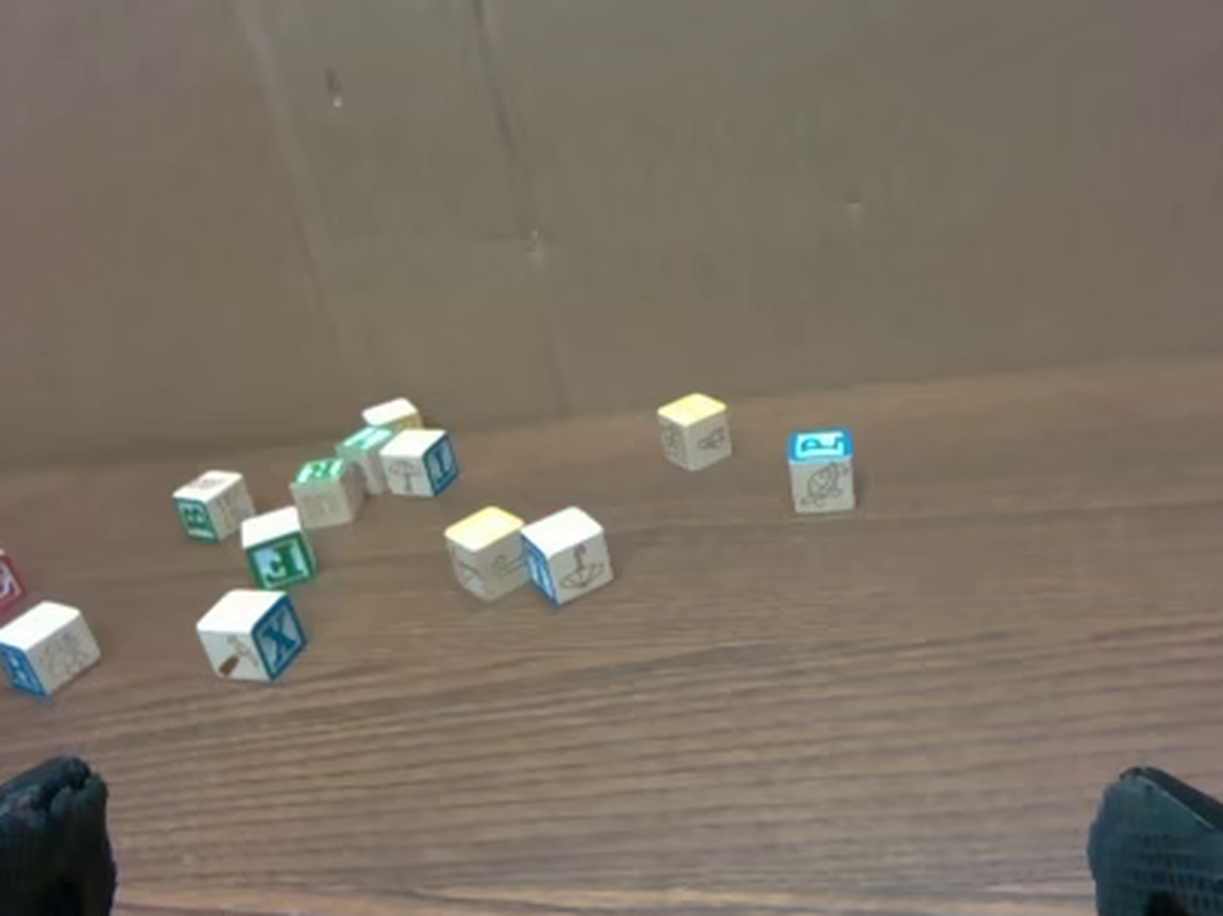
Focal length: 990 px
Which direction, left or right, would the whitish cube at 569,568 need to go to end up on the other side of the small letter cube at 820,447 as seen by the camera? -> right
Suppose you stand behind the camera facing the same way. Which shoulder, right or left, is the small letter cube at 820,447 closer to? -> right
